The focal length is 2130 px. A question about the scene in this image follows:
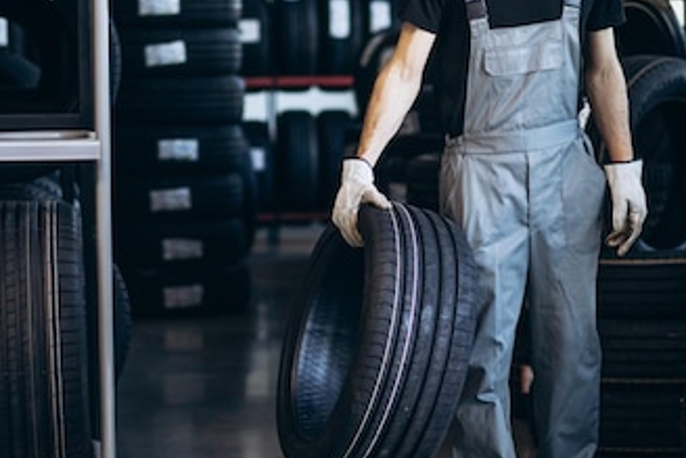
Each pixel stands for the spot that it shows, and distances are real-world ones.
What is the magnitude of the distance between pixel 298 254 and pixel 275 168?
725 mm

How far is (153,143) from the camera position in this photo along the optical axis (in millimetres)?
10098

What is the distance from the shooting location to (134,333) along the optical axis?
31.5 feet

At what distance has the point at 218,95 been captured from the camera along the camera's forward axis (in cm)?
1013

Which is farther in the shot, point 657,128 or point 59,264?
point 657,128

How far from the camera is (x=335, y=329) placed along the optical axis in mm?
5381

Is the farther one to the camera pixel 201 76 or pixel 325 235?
pixel 201 76

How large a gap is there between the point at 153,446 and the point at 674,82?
2108 mm

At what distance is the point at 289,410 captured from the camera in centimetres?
524

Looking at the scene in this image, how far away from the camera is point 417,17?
511 centimetres

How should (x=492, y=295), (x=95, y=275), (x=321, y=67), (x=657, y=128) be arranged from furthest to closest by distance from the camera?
1. (x=321, y=67)
2. (x=657, y=128)
3. (x=95, y=275)
4. (x=492, y=295)

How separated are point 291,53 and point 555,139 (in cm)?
834

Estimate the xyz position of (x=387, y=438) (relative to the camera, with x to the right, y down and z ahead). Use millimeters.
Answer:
(102, 476, 4876)

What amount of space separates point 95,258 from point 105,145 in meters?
0.44

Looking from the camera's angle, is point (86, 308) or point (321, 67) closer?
point (86, 308)

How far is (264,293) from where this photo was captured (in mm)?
10952

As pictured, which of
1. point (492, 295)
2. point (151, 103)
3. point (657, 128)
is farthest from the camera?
point (151, 103)

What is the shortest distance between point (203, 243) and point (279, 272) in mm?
1790

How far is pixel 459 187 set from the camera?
202 inches

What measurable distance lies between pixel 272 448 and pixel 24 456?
4.18 feet

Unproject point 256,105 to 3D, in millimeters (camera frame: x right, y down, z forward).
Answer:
(-629, -894, 15453)

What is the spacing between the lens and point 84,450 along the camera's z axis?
5.75 m

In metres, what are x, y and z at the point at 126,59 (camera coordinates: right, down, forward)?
(-1.01, -0.79, 9.92)
